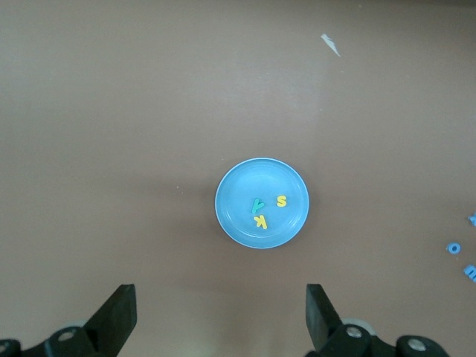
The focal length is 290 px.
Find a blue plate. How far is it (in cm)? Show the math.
Pixel: (262, 198)
Endpoints: (215, 203), (309, 203)
Apparent size = 309 - 215 = 94 px
Actual size ≈ 19.7 cm
Depth = focal length · actual size / apparent size = 290 · 19.7 / 94 = 60.8 cm
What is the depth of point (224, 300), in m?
0.679
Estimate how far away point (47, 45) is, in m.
0.585
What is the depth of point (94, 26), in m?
0.576
